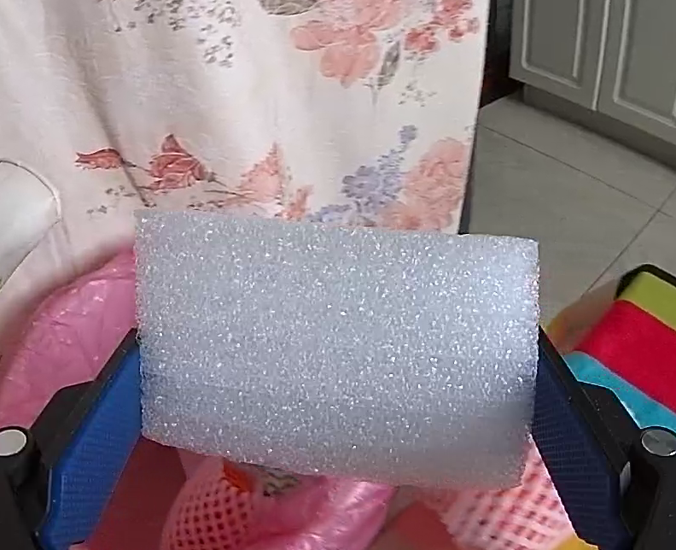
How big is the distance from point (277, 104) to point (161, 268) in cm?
30.2

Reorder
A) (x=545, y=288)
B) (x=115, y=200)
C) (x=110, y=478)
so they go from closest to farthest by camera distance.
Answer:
(x=110, y=478) < (x=115, y=200) < (x=545, y=288)

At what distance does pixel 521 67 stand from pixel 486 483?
76.26 inches

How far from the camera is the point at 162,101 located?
312 mm

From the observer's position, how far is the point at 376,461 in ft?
0.33

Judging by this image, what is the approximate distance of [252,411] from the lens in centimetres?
10.4

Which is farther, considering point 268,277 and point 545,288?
point 545,288

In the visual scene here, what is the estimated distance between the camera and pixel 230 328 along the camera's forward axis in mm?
106

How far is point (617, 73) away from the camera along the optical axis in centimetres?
143.3

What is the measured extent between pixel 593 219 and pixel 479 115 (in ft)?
2.23

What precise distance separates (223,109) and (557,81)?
5.475ft

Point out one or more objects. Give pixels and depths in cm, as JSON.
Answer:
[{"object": "white foam block", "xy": [334, 346], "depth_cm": 10.2}]

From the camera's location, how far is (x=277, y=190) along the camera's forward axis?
394 millimetres

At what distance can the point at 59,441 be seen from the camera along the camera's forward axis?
75 millimetres

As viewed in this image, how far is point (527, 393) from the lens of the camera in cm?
9.8

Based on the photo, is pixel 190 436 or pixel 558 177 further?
pixel 558 177

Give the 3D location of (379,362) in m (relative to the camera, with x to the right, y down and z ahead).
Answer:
(0.008, 0.017, 0.100)

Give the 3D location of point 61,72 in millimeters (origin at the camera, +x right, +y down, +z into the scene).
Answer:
(-176, -122, 281)
